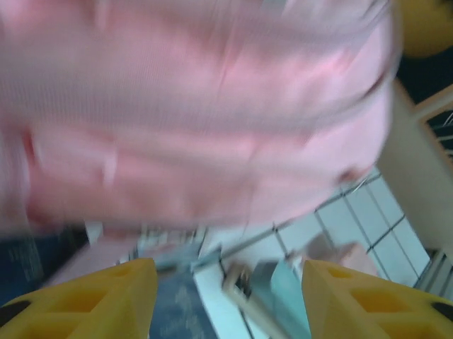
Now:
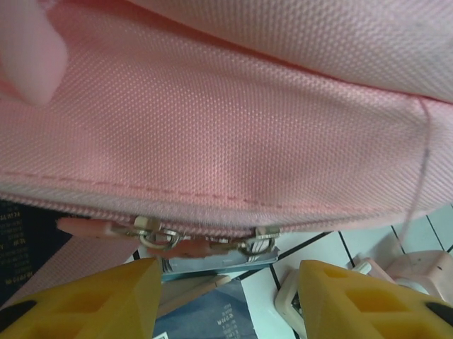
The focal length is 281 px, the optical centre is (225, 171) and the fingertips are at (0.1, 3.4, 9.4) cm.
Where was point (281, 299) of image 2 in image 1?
[227, 284]
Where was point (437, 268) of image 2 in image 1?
[347, 254]
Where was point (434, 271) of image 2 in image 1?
[345, 257]
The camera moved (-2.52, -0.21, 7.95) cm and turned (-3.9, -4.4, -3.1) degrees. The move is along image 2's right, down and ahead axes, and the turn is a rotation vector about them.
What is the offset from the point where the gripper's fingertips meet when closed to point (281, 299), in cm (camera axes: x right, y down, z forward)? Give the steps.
Same point in image 1: (227, 284)
Lens distortion: small
With the camera's turn undone = (227, 284) rotated by (3.9, 4.4, 3.1) degrees = (243, 263)
Parallax in x = 243 - 281 = -38 px
Pixels from centre = 243 - 225 = 18 px
Depth = (focal length * move right - pixels from centre * move ahead) / parallax = (281 * (-2.52) - 18 * 7.95) / (-38) = (-708.12 - 143.1) / (-38) = -851.22 / (-38) = 22.4 cm
Right of the camera ≈ 4.5 cm
Down from the camera ≈ 10.4 cm
Offset = (right, down, depth) - fingertips = (4.5, 10.4, 22.4) - (0.1, 3.4, 9.4) = (4.4, 7.0, 13.0) cm
Between the fingers? no
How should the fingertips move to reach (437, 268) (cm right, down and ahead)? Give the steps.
Same point in image 1: (347, 254)
Lens distortion: small
With the camera's turn undone = (347, 254) rotated by (3.9, 4.4, 3.1) degrees = (367, 243)
Parallax in x = 367 - 437 = -70 px
Pixels from centre = 367 - 225 = 142 px
Depth = (focal length * move right - pixels from centre * move ahead) / parallax = (281 * (-2.52) - 142 * 7.95) / (-70) = (-708.12 - 1128.9) / (-70) = -1837.02 / (-70) = 26.2 cm
Right of the camera ≈ 20.0 cm
Down from the camera ≈ 9.2 cm
Offset = (right, down, depth) - fingertips = (20.0, 9.2, 26.2) - (0.1, 3.4, 9.4) = (19.9, 5.8, 16.8) cm
Between the fingers? no
